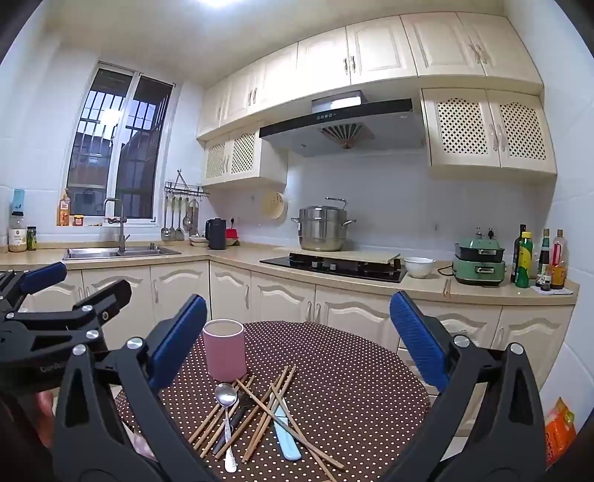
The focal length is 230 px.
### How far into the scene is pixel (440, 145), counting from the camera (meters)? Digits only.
0.904

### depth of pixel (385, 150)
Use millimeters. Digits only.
1362

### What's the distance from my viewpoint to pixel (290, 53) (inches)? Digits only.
49.7

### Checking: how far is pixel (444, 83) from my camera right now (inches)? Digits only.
32.0

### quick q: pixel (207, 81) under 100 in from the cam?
Yes

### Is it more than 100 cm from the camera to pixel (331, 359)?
No

